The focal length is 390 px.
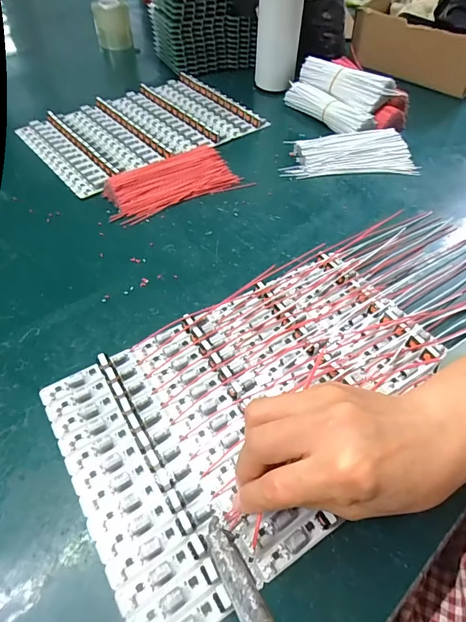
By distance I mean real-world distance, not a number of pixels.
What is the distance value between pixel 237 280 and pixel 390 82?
0.368 meters

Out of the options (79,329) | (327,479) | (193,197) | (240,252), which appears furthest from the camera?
(193,197)

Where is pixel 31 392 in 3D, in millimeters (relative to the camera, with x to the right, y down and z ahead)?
(-154, 63, 303)

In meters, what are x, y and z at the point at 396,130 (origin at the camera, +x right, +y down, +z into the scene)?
(0.224, -0.246, 0.535)

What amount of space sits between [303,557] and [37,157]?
524 millimetres

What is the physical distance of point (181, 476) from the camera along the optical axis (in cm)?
26.2

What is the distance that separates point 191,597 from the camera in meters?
0.224

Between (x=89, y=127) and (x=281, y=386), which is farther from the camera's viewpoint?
(x=89, y=127)

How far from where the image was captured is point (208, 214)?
1.456 feet

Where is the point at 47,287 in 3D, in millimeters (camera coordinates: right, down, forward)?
(-172, -22, 366)

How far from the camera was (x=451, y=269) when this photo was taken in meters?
0.389

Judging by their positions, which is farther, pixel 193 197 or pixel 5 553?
pixel 193 197

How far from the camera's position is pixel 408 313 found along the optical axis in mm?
352

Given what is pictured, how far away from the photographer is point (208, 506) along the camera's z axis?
25.0 cm

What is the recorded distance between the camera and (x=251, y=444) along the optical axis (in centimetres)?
21.9

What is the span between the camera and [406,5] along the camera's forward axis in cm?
68.6

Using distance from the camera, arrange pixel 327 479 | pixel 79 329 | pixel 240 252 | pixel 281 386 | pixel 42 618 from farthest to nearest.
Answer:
pixel 240 252 > pixel 79 329 > pixel 281 386 > pixel 42 618 > pixel 327 479

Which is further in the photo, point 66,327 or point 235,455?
point 66,327

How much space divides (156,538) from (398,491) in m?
0.147

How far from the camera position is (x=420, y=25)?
616mm

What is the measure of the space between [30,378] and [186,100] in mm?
478

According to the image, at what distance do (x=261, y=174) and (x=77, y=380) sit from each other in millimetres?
332

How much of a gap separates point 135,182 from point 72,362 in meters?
0.224
